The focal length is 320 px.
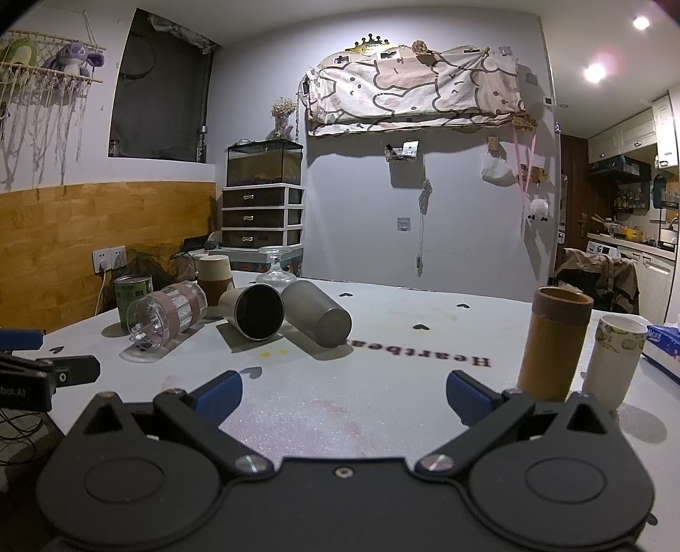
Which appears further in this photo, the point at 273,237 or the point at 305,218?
the point at 305,218

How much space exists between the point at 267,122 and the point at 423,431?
153.7 centimetres

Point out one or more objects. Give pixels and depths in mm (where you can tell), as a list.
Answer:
- white paper cup (614,359): 230 mm
- tissue pack (663,346)
- tall brown cylinder (555,342): 268 mm
- printed lettering (423,353): 418 mm

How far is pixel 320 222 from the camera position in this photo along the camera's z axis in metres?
1.41

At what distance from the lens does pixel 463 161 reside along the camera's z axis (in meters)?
1.14

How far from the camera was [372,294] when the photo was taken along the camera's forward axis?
0.69 meters

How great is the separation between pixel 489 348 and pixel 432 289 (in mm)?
905

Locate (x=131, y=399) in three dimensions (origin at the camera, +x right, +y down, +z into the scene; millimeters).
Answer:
(-233, 113, 271)

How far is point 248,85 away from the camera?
52.83 inches

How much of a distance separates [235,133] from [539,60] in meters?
1.52

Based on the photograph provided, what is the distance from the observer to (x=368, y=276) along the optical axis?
54.88 inches

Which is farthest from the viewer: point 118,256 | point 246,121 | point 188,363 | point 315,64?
point 246,121

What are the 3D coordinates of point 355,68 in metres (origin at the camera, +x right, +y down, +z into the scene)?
(0.034, -1.016, 1.151)

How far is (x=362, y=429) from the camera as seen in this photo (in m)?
0.27

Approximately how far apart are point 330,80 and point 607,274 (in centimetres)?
147.2

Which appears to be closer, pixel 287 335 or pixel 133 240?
pixel 287 335

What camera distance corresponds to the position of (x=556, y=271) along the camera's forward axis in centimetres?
112.4

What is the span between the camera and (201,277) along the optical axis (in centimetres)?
50.9
